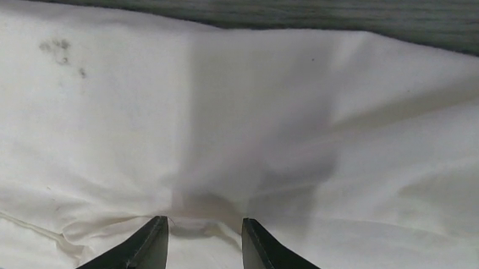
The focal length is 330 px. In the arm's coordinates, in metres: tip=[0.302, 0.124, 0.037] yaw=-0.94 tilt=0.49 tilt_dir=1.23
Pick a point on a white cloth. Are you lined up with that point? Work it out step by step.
White cloth: at (90, 121)
Spot straight below the gripper: (211, 208)
Error right in the picture ≈ -0.060 m
Error up in the picture ≈ 0.038 m
Picture right, in the arm's axes = (cos(yaw), sin(yaw)) = (cos(-0.94), sin(-0.94)) = (0.590, -0.808)
Picture up, in the arm's axes = (-sin(yaw), cos(yaw)) = (0.808, 0.590)
Move = error right × picture right + error up × picture up = -0.060 × (0.590, -0.808) + 0.038 × (0.808, 0.590) = (-0.005, 0.071) m
Target = tip + move = (0.302, 0.124) + (-0.005, 0.071) = (0.297, 0.195) m
Distance to move = √((-0.005)² + 0.071²) = 0.071 m
Lined up (within 0.02 m)? 0.071 ≥ 0.02, so no
